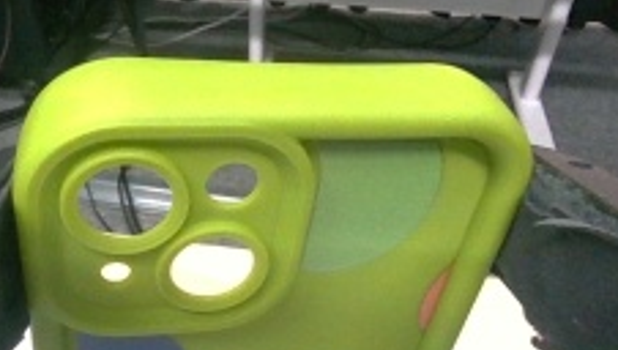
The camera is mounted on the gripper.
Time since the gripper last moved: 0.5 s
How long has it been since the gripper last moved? 0.5 s
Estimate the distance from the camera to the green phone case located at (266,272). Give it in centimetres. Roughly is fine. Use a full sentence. The green phone case located at (266,272) appears at a camera distance of 8 centimetres.
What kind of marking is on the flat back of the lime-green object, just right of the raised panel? It has a large, rounded patch in a different shade of green.
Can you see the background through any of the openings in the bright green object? Yes, parts of the background show through its openings.
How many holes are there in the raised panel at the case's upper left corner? Four holes
